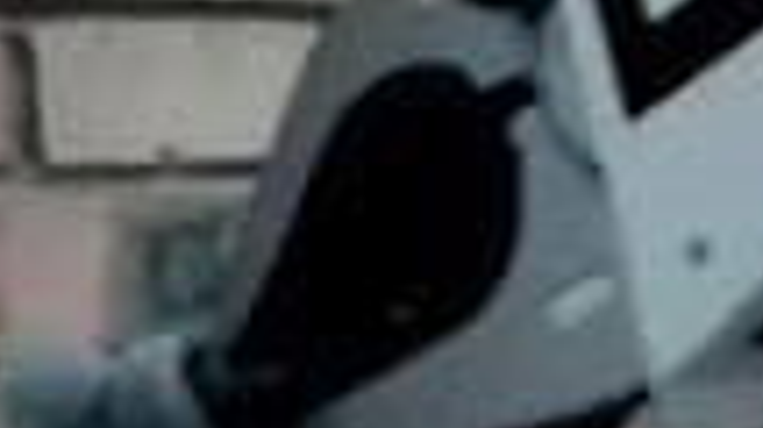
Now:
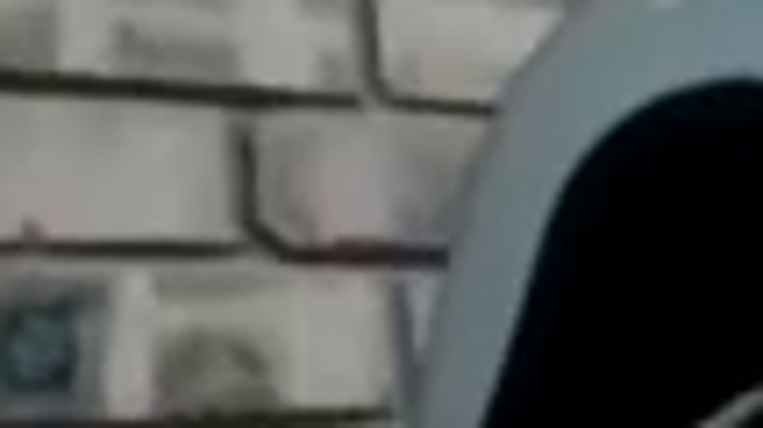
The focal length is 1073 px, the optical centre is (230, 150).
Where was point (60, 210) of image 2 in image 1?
[193, 131]
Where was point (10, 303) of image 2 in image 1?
[156, 225]
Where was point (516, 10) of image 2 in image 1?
out of view
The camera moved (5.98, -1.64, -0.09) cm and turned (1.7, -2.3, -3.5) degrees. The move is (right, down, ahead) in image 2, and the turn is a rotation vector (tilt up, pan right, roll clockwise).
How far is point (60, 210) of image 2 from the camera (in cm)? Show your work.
Match in image 1: (193, 131)
Lens distortion: small
Corrected for the turn = (193, 131) rotated by (-1.7, 2.3, 3.5) degrees = (236, 162)
Disparity in x = 236 − 60 = 176 px
Pixels from centre = 236 − 230 = 6 px
Depth = (focal length × move right − pixels from centre × move ahead) ÷ disparity = (1073 × 5.98 − 6 × (-0.09)) ÷ 176 = (6416.54 − (-0.54)) ÷ 176 = 6417.08 ÷ 176 = 36.5 cm
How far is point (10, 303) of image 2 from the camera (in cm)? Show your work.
Match in image 1: (156, 225)
Lens distortion: small
Corrected for the turn = (156, 225) rotated by (-1.7, 2.3, 3.5) degrees = (194, 254)
Disparity in x = 194 − 10 = 184 px
Pixels from centre = 194 − 230 = -36 px
Depth = (focal length × move right − pixels from centre × move ahead) ÷ disparity = (1073 × 5.98 − (-36) × (-0.09)) ÷ 184 = (6416.54 − 3.24) ÷ 184 = 6413.3 ÷ 184 = 34.9 cm
